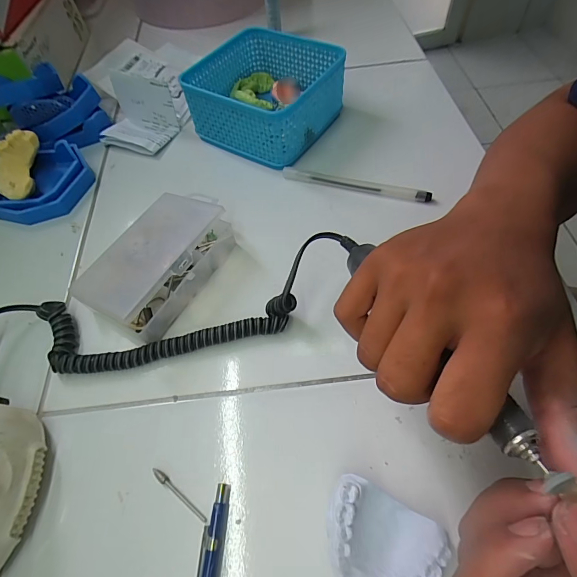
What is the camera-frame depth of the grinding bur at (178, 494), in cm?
22.0
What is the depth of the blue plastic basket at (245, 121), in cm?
38.5
